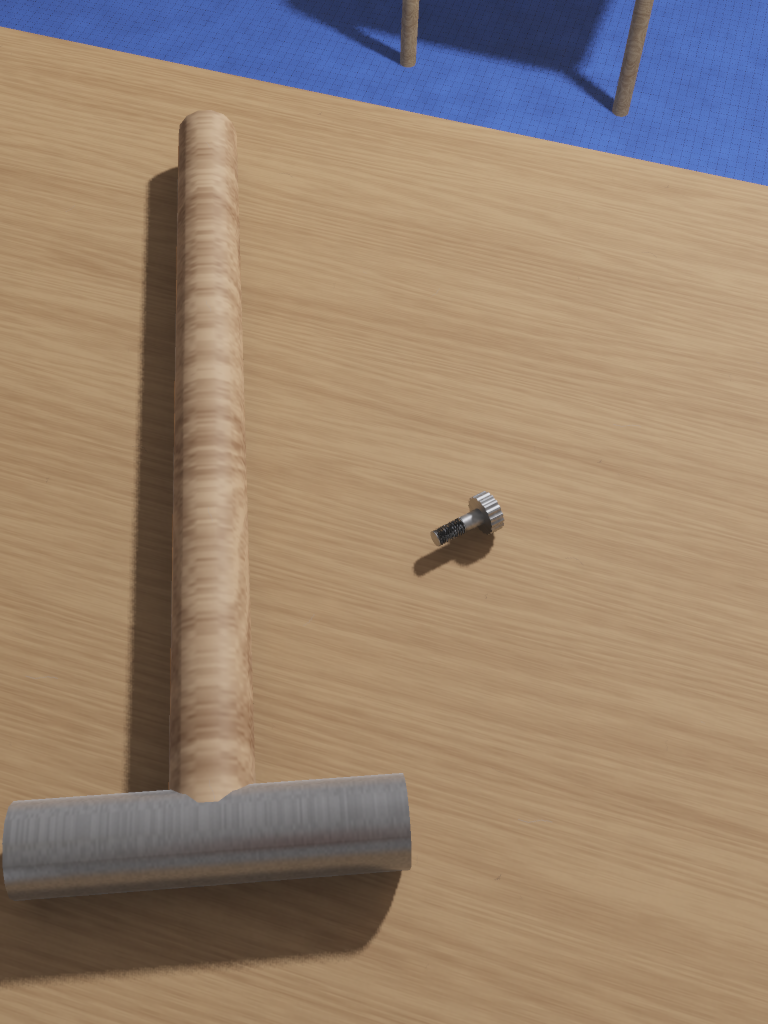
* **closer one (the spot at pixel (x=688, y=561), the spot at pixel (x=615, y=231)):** the spot at pixel (x=688, y=561)
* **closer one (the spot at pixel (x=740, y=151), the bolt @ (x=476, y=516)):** the bolt @ (x=476, y=516)
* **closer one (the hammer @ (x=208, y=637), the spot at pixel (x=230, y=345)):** the hammer @ (x=208, y=637)
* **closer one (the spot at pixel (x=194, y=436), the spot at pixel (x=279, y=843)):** the spot at pixel (x=279, y=843)
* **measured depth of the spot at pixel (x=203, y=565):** 0.38 m
